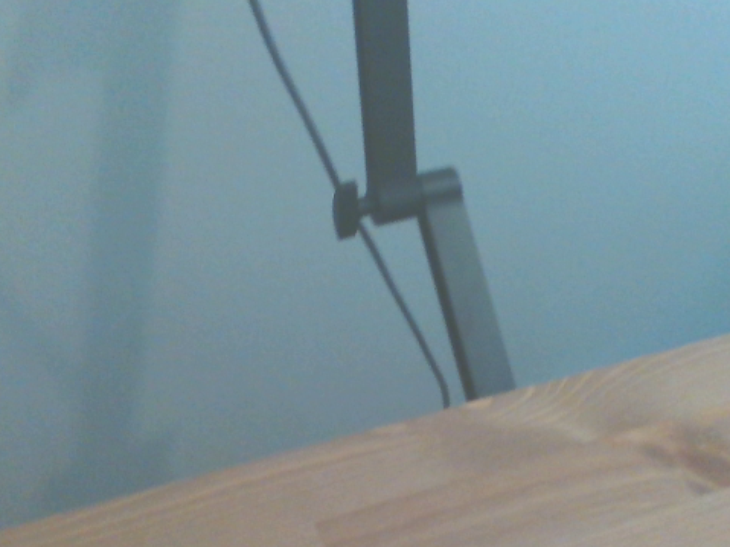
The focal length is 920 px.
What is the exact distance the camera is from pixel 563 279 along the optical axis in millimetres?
977

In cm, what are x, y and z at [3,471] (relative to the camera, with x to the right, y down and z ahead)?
(-33.4, 18.4, 86.3)

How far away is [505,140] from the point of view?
0.849 metres

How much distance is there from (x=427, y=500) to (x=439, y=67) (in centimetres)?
44.7

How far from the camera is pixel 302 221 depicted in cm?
81.7

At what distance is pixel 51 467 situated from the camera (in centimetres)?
87.9

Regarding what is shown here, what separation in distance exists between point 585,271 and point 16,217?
0.568 m

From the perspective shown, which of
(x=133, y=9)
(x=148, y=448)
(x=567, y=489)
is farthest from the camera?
(x=148, y=448)

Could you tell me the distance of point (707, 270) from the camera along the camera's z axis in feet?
3.422

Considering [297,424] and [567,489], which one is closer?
[567,489]

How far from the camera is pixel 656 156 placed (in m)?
0.920

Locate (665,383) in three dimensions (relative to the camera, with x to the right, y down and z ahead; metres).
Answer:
(0.168, 0.062, 0.512)

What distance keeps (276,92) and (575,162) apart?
315mm

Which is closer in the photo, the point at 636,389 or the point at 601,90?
the point at 636,389

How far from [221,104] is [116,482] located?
0.409 metres

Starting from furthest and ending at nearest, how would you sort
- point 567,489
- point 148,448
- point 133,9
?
point 148,448 → point 133,9 → point 567,489

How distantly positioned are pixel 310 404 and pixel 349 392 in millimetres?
43

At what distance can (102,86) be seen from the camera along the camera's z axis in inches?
27.19

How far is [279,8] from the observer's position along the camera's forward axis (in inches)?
27.48

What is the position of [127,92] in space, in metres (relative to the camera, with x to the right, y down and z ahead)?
(-0.177, -0.135, 0.699)

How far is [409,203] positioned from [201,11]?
22.1 cm

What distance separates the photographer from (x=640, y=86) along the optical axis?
0.863 metres
